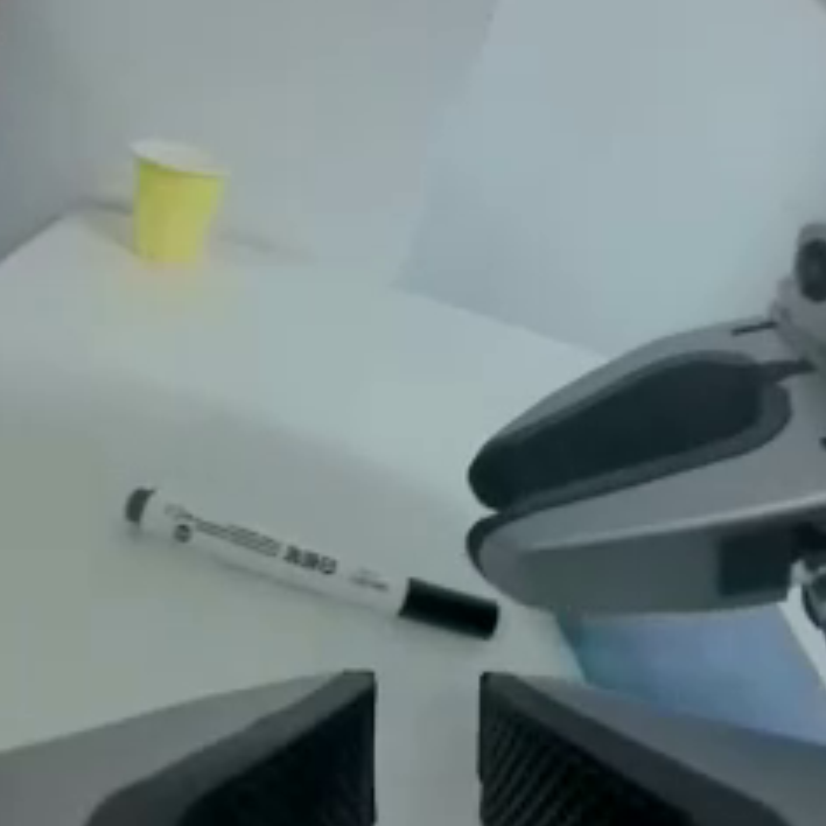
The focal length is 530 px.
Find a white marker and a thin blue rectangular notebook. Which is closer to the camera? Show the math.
White marker: pixel (152, 509), depth: about 17.9 cm
Thin blue rectangular notebook: pixel (701, 663), depth: about 22.2 cm
Compare the depths: 17.9 < 22.2
Answer: white marker
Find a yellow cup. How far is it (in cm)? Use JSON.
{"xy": [183, 187], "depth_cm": 32.4}
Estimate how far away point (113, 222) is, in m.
0.387
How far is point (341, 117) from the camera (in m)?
0.399
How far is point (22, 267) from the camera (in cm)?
28.9
